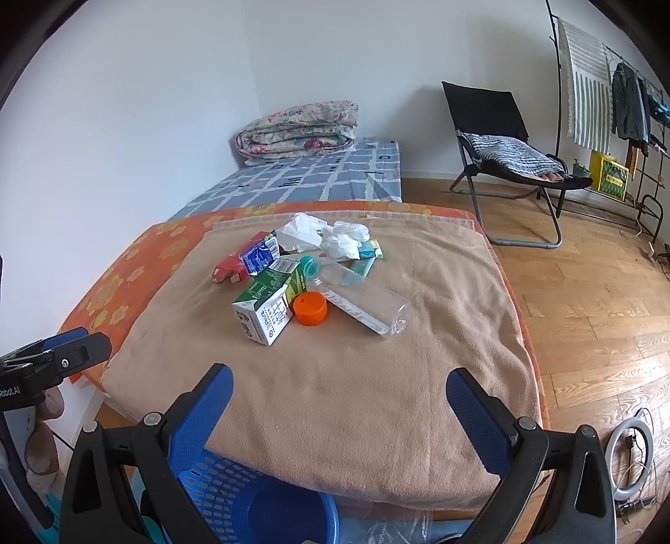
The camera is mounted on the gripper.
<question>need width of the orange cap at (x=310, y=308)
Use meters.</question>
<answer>0.049 m</answer>
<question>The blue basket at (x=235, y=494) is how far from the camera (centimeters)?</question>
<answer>35.7 cm</answer>
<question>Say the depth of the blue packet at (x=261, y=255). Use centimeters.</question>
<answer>34.9 cm</answer>
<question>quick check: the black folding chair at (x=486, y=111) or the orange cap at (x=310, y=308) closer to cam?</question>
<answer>the orange cap</answer>
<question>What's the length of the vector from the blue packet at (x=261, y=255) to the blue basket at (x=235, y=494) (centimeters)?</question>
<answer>45.8 cm</answer>
